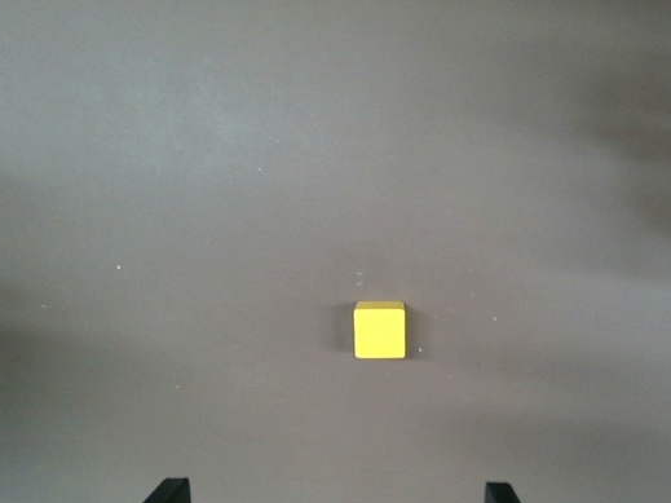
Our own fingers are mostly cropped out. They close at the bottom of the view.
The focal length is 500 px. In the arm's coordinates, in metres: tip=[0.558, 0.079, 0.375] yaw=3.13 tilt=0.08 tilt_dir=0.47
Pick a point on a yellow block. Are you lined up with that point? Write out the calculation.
Yellow block: at (379, 320)
Where the gripper would land: (385, 320)
Offset right in the picture ≈ -0.006 m
Offset up in the picture ≈ 0.001 m
Picture right, in the arm's axes = (cos(yaw), sin(yaw)) = (cos(3.13), sin(3.13)) = (-1.000, 0.012)
Picture up, in the arm's axes = (-sin(yaw), cos(yaw)) = (-0.012, -1.000)
Move = offset right × picture right + offset up × picture up = -0.006 × (-1.000, 0.012) + 0.001 × (-0.012, -1.000) = (0.006, -0.001) m
Target = tip + move = (0.558, 0.079) + (0.006, -0.001) = (0.564, 0.078) m
Length of the move = √(0.006² + (-0.001)²) = 0.006 m
Lined up (within 0.02 m)? 0.006 < 0.02, so yes
